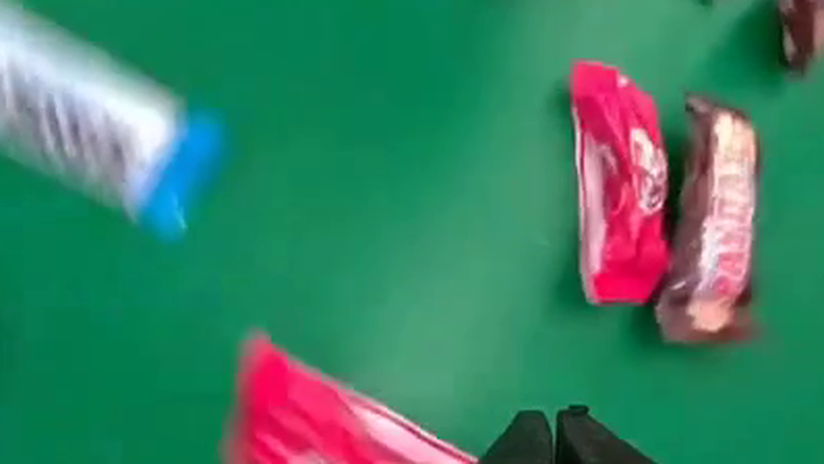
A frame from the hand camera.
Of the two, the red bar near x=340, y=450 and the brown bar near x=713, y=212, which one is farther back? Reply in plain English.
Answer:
Between the brown bar near x=713, y=212 and the red bar near x=340, y=450, the one that lies farther from the camera is the brown bar.
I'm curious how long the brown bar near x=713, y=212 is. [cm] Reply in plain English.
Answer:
The estimate for the length of the brown bar near x=713, y=212 is 8.7 centimeters.
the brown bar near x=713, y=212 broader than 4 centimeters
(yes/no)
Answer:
No.
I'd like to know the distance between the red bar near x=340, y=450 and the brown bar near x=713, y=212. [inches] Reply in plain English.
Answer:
distance from the red bar near x=340, y=450 to the brown bar near x=713, y=212 is roughly 5.9 inches
